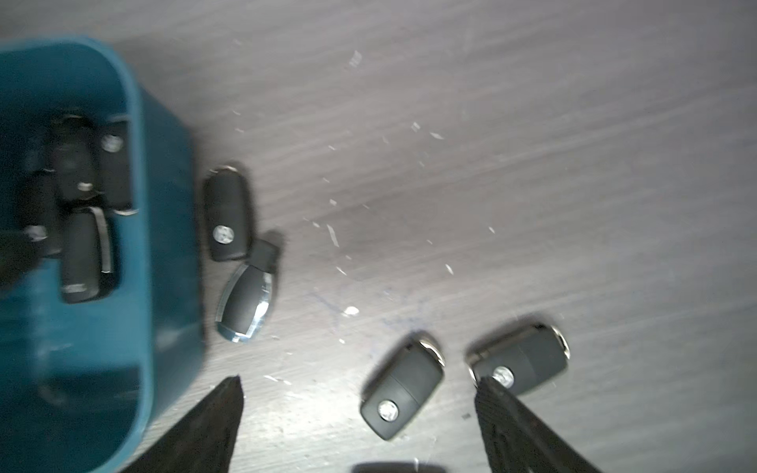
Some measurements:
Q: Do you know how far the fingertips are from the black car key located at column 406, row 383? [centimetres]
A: 10.3 centimetres
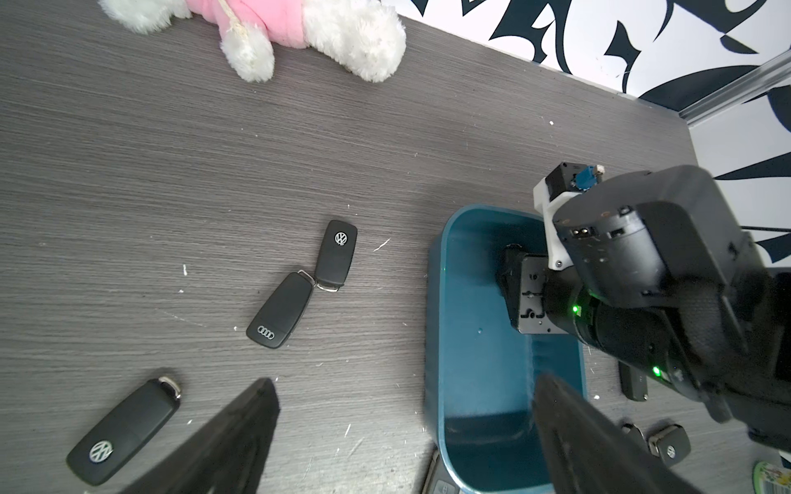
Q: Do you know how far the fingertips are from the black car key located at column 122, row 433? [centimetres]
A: 24.8 centimetres
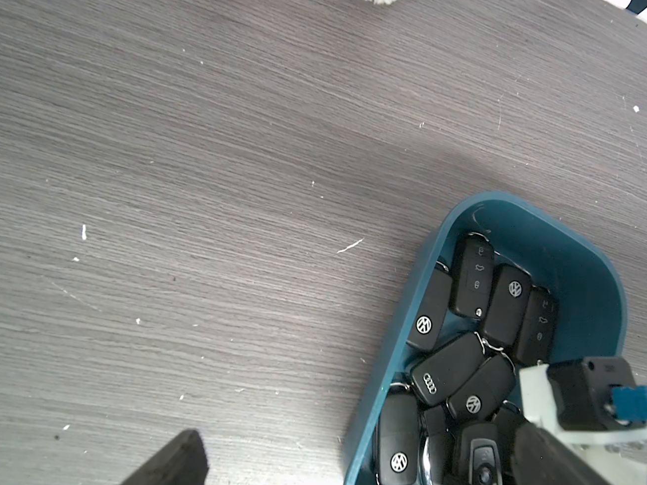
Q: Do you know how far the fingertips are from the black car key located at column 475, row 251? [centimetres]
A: 21.4 centimetres
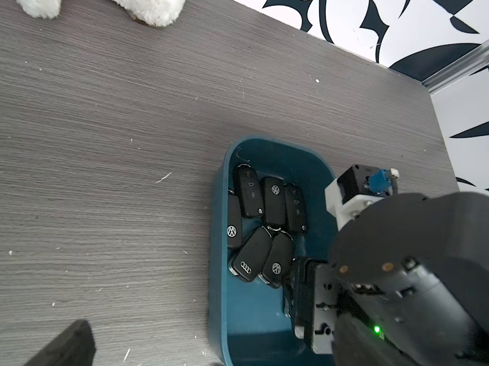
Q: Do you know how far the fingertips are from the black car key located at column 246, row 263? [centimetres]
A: 20.8 centimetres
